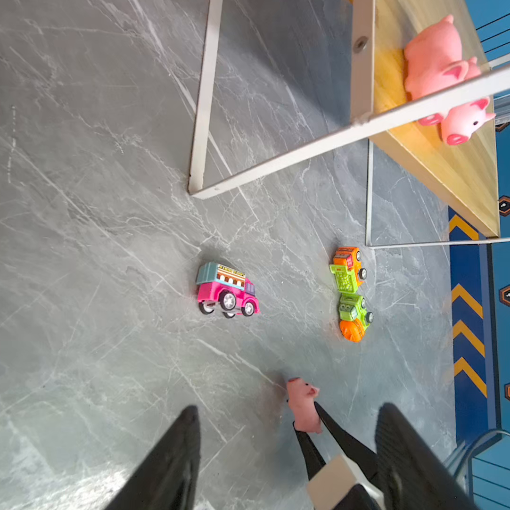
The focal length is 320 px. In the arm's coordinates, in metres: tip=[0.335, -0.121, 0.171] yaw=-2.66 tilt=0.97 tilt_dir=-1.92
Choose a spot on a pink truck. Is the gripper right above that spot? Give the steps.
Pink truck: at (225, 287)
Going straight down, the gripper lands at: (101, 351)
Offset right in the picture ≈ 0.076 m
Offset up in the picture ≈ 0.037 m
Picture right, in the arm's axes = (cos(yaw), sin(yaw)) = (cos(-2.66), sin(-2.66)) = (-0.886, -0.463)
Picture up, in the arm's axes = (-sin(yaw), cos(yaw)) = (0.463, -0.886)
Move = offset right * picture right + offset up * picture up = 0.076 * (-0.886, -0.463) + 0.037 * (0.463, -0.886) = (-0.050, -0.068) m
Target = tip + move = (0.335, -0.121) + (-0.050, -0.068) = (0.285, -0.189) m
Distance to move = sqrt((-0.050)^2 + (-0.068)^2) = 0.084 m
Lined up (within 0.02 m)? 0.084 >= 0.02, so no
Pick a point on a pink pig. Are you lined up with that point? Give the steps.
Pink pig: at (307, 422)
Going straight down, the gripper lands at: (101, 351)
Offset right in the picture ≈ 0.165 m
Offset up in the picture ≈ -0.079 m
Picture right, in the arm's axes = (cos(yaw), sin(yaw)) = (cos(-2.66), sin(-2.66)) = (-0.886, -0.463)
Picture up, in the arm's axes = (-sin(yaw), cos(yaw)) = (0.463, -0.886)
Move = offset right * picture right + offset up * picture up = 0.165 * (-0.886, -0.463) + (-0.079) * (0.463, -0.886) = (-0.183, -0.006) m
Target = tip + move = (0.335, -0.121) + (-0.183, -0.006) = (0.152, -0.127) m
Distance to move = sqrt((-0.183)^2 + (-0.006)^2) = 0.183 m
Lined up (within 0.02 m)? 0.183 >= 0.02, so no
